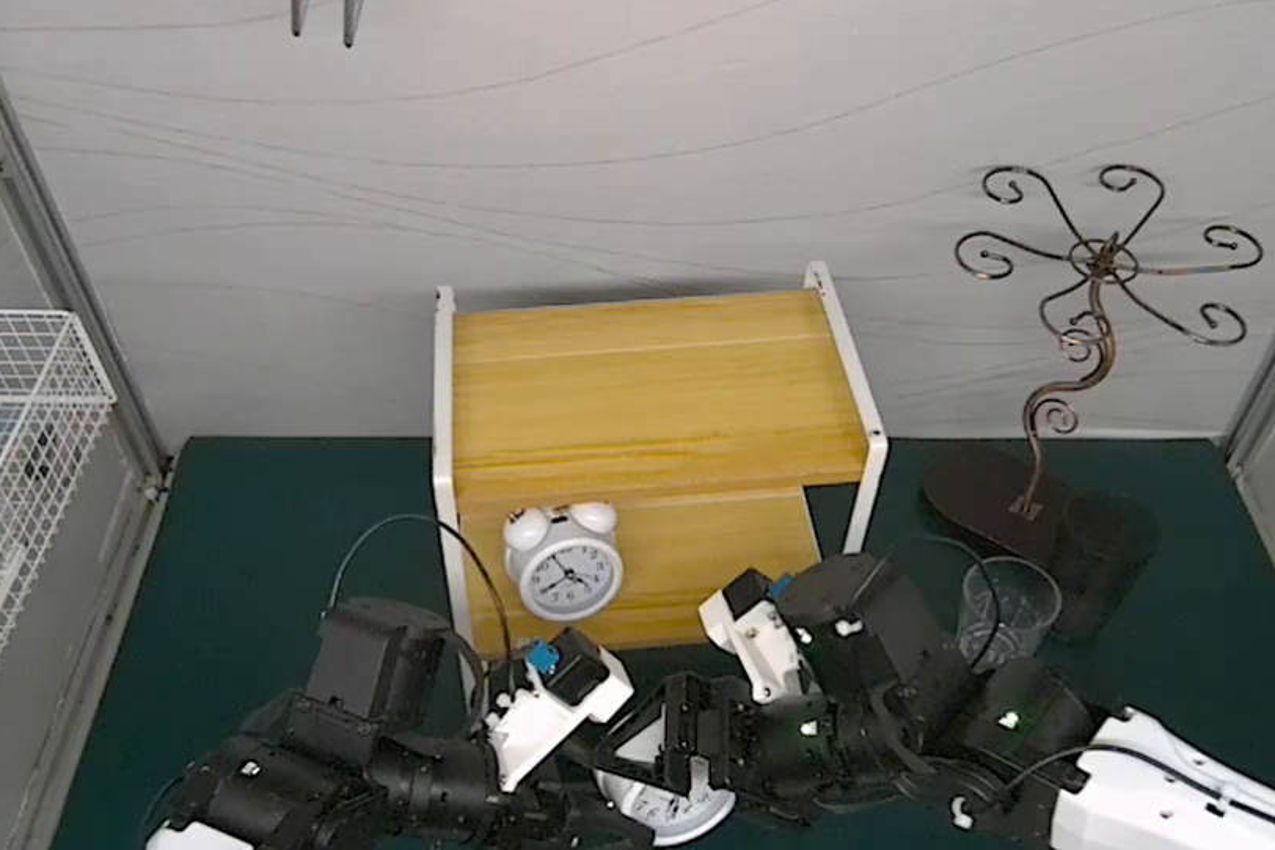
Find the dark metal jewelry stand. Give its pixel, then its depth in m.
(1093, 549), 1.006 m
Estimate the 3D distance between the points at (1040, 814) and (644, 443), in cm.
37.2
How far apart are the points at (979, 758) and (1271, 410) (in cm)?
87.2
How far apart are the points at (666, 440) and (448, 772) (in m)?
0.276
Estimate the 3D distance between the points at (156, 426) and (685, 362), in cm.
68.5
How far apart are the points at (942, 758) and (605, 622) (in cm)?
37.3
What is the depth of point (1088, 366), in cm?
100.9
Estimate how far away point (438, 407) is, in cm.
76.6
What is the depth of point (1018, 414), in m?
1.099
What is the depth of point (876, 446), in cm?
74.7
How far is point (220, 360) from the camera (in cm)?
116.7
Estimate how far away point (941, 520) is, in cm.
117.1
